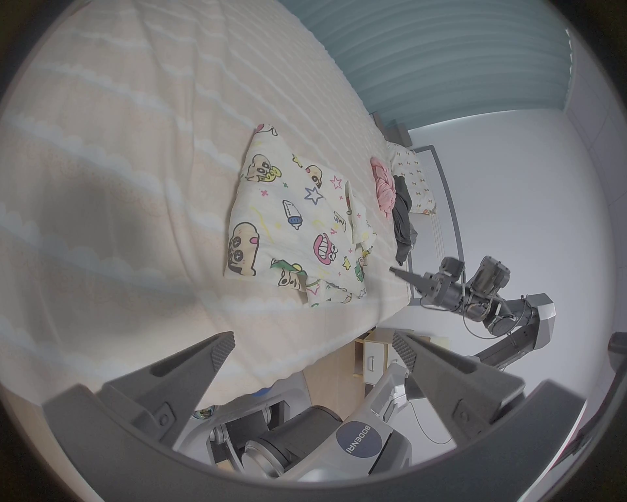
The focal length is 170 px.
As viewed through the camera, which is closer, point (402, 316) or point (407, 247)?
point (407, 247)

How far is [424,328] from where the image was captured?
116.4 centimetres

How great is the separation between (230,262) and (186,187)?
3.28 inches

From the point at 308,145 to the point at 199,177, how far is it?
24.1 cm

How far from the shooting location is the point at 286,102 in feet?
0.881

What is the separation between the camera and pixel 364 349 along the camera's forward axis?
1.197 metres

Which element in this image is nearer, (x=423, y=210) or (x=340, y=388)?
(x=340, y=388)

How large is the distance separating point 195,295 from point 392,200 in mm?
750

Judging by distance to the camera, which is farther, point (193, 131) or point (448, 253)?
point (448, 253)

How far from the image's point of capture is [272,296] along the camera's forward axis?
0.200 meters

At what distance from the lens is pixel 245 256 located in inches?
5.83

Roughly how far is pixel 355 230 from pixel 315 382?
1030 millimetres

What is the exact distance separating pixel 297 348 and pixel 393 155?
5.044ft

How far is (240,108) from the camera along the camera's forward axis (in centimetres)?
18.3

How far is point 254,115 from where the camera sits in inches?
8.02

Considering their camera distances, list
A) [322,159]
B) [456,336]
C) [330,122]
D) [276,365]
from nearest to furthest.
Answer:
[276,365] < [322,159] < [330,122] < [456,336]

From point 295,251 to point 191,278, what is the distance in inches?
4.27

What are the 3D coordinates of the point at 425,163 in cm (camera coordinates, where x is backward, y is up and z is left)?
(-132.4, 83.5, -107.8)

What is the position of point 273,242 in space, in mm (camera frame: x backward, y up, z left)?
(-166, 8, 39)

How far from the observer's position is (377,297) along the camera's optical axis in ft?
1.759

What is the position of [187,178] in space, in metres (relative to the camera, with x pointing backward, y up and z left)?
(-0.130, 0.068, 0.118)

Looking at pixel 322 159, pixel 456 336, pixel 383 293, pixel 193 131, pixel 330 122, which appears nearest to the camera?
pixel 193 131

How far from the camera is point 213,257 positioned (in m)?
0.148
